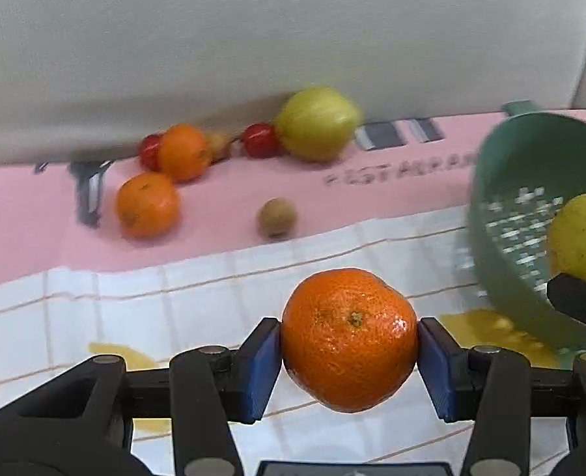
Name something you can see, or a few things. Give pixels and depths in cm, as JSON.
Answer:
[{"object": "orange mandarin", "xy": [349, 337], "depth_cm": 13.2}, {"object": "checked cloth", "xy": [27, 320], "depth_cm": 28.7}, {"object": "tilted bowl", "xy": [508, 169], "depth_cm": 37.3}, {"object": "small brown fruit", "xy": [277, 216], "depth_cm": 35.0}]

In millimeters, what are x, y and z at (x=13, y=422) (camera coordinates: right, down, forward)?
(-49, 31, 70)

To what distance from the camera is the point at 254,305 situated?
32.6 centimetres

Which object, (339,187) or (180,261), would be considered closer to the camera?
(180,261)

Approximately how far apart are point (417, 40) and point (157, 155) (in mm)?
255

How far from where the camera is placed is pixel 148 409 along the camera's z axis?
0.10 meters

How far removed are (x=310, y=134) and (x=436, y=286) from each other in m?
0.16

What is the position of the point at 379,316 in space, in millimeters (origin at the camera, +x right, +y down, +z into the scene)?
(24, 22, 135)

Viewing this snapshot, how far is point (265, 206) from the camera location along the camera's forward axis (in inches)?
13.90

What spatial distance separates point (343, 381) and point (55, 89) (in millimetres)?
353

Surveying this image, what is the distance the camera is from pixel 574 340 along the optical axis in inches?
11.00

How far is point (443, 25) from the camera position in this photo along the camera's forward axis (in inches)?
16.33

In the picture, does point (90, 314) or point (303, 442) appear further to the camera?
point (90, 314)

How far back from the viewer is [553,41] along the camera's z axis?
17.89 inches

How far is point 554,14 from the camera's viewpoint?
1.424 feet

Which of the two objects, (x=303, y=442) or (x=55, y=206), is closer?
(x=303, y=442)

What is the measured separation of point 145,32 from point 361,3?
185 mm

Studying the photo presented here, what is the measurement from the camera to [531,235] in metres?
0.38
